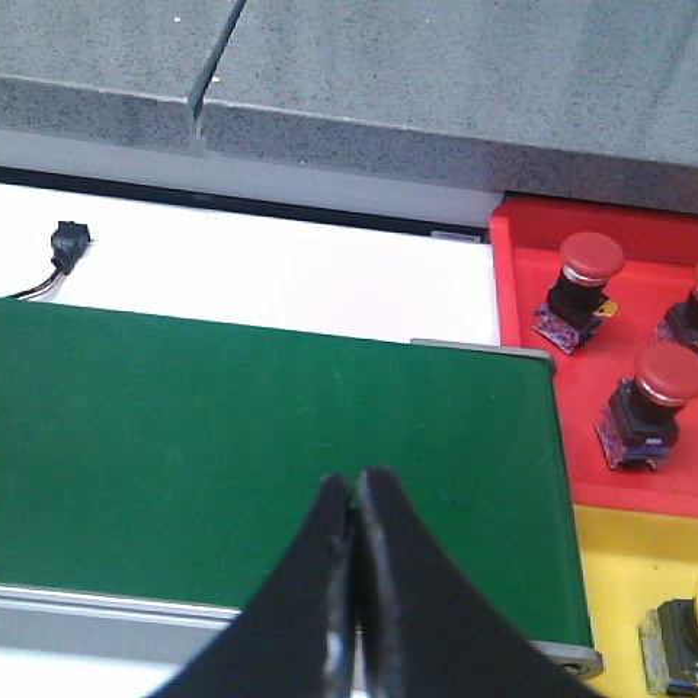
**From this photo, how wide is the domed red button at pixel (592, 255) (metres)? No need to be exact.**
Probably around 0.04 metres.

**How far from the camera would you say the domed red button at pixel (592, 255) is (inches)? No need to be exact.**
About 17 inches.

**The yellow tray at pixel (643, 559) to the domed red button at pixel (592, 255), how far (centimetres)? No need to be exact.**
17 centimetres or so.

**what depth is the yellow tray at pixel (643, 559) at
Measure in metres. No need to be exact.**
That's 0.38 metres.

